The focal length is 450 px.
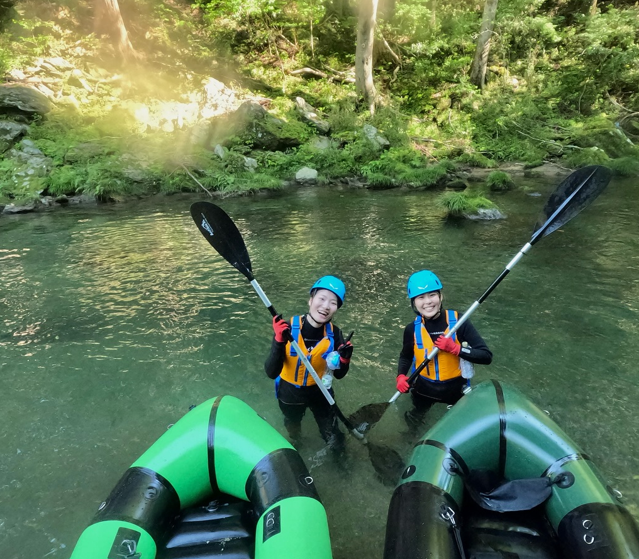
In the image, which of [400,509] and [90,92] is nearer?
[400,509]

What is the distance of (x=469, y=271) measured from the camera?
7287mm

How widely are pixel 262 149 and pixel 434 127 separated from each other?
6437 mm

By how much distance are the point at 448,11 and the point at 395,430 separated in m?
21.6

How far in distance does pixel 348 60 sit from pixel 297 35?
230 cm

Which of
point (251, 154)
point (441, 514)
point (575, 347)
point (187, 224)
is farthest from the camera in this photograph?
point (251, 154)

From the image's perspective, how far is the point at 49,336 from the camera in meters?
5.97

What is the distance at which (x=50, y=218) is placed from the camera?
11.5 metres

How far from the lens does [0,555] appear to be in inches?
117

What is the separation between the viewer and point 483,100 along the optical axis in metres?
17.3

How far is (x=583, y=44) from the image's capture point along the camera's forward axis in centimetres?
1799

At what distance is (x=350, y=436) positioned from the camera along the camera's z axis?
3843 millimetres

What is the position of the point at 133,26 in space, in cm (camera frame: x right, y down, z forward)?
(-733, -998, 1914)

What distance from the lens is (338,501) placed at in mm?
3199

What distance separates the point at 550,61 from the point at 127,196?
17167 mm

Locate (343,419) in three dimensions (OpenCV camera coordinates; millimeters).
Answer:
(202, 1140, 3594)

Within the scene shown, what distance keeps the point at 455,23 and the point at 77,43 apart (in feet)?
48.4

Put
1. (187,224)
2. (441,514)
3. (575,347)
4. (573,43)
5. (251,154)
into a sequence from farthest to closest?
(573,43), (251,154), (187,224), (575,347), (441,514)

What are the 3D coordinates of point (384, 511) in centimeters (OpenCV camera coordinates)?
(46, 163, 307)

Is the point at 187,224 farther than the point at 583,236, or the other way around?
the point at 187,224

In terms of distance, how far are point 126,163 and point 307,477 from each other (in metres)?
13.6

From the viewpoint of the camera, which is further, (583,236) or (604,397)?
(583,236)

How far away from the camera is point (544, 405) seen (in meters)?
4.06
